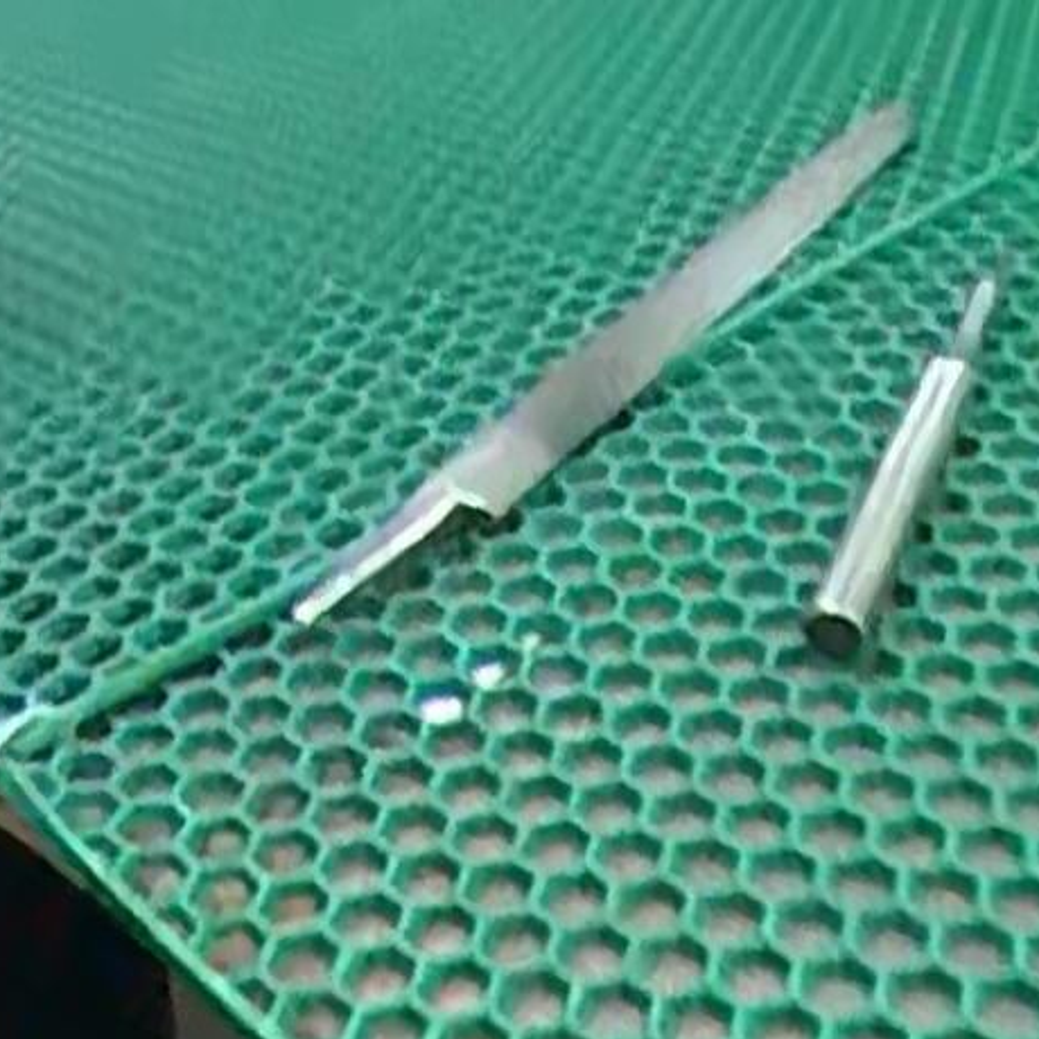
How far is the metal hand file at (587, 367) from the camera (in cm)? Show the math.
Opposite edges: (302, 626), (892, 101)
Physical size ≈ 17.5 cm
Apparent size = √((892 - 302)² + (626 - 101)²) = 790 px
Focal length ≈ 1790 px
Distance from the camera = focal length · physical size / apparent size = 1790 · 17.5 / 790 = 39.7 cm
